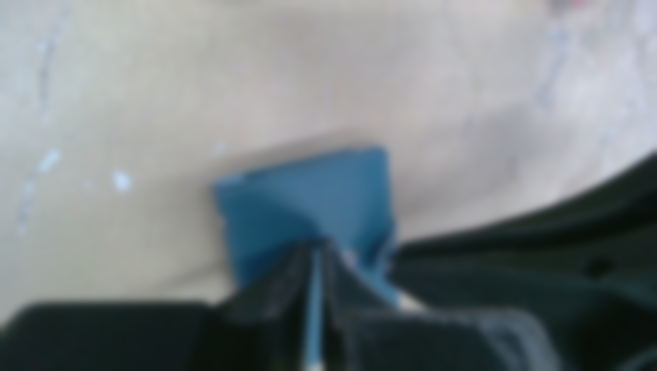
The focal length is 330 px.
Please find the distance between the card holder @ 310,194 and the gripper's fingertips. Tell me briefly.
Around 0.023 m, I'd say.
